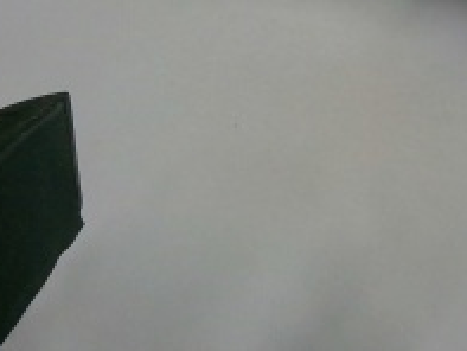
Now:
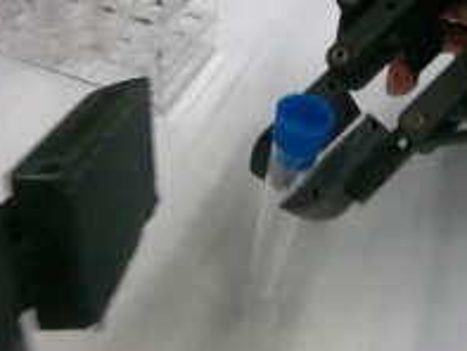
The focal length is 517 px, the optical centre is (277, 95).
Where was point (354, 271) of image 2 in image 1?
out of view
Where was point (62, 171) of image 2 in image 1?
on the gripper
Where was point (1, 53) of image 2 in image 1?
out of view
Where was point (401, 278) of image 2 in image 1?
out of view
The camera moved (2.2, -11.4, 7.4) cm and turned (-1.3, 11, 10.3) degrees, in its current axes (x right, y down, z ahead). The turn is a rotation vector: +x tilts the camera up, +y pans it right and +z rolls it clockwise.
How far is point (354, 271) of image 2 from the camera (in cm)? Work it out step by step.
Match in image 1: out of view, so can't triangulate
Estimated depth ~ 26.5 cm
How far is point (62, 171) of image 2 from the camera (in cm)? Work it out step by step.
Match in image 1: it moves with the camera, so can't triangulate
Estimated depth ~ 6.7 cm
